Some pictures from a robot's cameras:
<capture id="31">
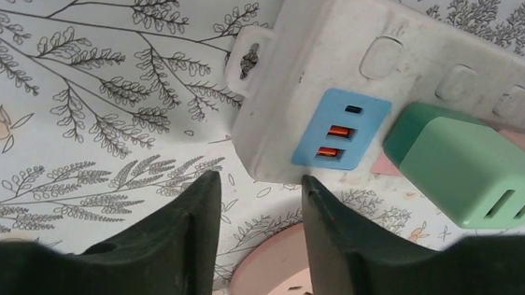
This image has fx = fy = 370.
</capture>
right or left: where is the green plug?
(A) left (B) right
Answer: B
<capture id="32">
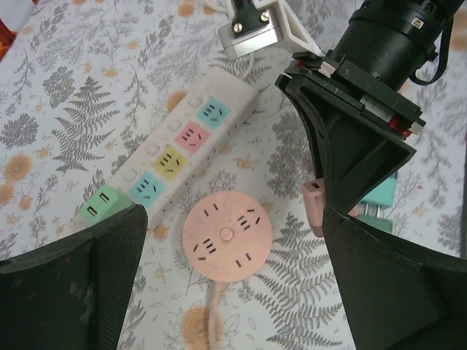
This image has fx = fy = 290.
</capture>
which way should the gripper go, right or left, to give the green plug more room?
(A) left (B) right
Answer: B
